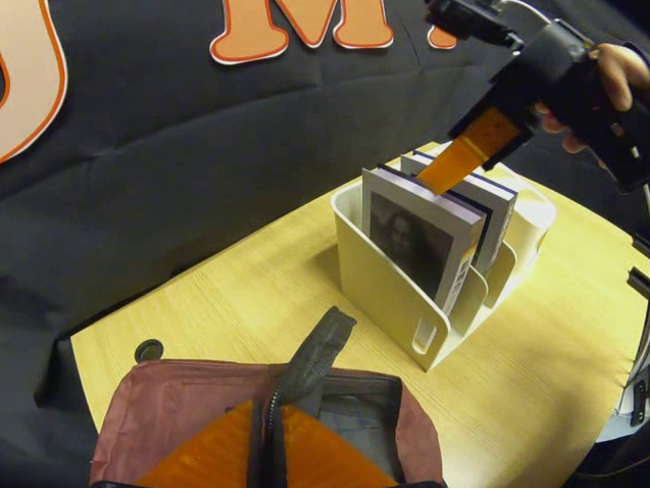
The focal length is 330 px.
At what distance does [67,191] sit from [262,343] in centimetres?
37.2

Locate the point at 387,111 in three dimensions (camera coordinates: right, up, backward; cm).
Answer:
(14.2, 31.2, -62.9)

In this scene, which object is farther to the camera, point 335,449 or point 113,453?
point 113,453

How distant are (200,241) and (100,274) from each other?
187 millimetres

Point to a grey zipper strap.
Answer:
[317,355]

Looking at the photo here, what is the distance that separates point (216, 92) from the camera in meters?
0.368

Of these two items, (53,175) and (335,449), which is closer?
(335,449)

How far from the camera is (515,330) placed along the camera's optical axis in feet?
1.464

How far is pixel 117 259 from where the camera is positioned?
0.438m

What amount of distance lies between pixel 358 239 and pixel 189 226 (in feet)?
0.906

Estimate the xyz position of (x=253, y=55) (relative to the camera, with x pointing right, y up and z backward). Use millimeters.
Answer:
(-77, 287, -361)

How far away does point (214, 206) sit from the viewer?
0.507 meters

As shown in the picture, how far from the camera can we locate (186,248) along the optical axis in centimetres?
52.6

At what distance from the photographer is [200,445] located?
0.087m

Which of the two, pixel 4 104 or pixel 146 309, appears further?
pixel 146 309

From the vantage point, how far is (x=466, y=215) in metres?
0.304

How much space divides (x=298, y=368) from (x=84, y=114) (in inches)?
14.49

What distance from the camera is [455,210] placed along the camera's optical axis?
312mm
